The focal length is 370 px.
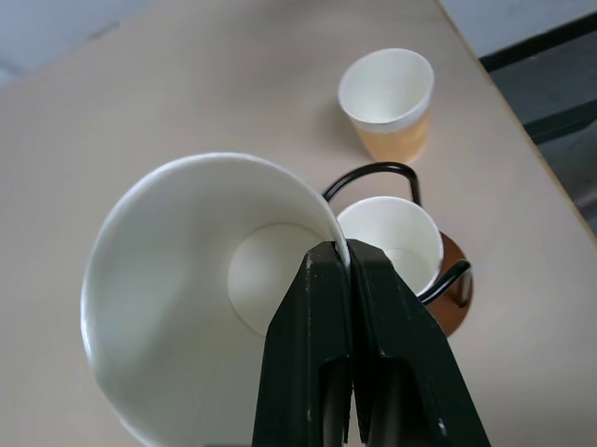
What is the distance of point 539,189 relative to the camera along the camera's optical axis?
0.298 m

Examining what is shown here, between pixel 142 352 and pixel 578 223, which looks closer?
pixel 142 352

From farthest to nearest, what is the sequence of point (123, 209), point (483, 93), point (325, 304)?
point (483, 93) → point (123, 209) → point (325, 304)

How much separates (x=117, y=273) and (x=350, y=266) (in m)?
0.063

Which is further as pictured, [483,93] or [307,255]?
[483,93]

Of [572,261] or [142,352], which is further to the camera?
[572,261]

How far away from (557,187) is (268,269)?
26.9cm

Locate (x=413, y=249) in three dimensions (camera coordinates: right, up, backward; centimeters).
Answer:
(8.3, -1.7, -26.5)

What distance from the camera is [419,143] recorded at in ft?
1.074

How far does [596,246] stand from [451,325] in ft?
0.404

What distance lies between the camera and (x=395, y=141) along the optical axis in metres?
0.310

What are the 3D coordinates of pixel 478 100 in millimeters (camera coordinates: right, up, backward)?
(169, 118, -343)

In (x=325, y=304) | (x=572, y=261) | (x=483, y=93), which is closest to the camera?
(x=325, y=304)

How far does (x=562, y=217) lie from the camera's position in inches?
11.24

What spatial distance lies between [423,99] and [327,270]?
0.800 ft

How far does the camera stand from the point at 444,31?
38.2cm

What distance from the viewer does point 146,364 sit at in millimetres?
99

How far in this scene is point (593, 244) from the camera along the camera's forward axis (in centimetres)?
27.1

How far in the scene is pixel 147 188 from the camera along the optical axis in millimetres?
94

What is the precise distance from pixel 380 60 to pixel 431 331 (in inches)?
11.18

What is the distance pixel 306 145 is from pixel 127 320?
0.302 metres

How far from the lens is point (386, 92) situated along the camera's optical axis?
31.2 centimetres

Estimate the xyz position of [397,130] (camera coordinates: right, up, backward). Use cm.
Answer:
(8.0, 7.6, -29.6)
